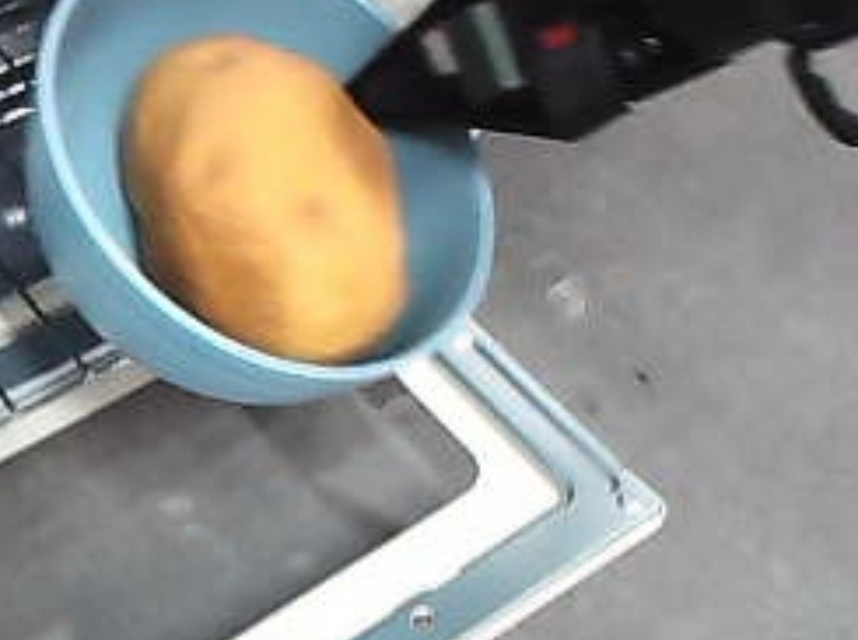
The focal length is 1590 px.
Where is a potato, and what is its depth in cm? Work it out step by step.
Position in the image: (264, 183)
Opposite edges: (240, 36), (285, 354)
Apparent size = √((285 − 240)² + (354 − 36)²) = 321 px
True size ≈ 8.9 cm
Distance = focal length × true size / apparent size = 1590 × 8.9 / 321 = 44.1 cm
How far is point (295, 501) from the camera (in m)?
0.52
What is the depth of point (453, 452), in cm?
53.1
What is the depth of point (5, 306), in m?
0.48
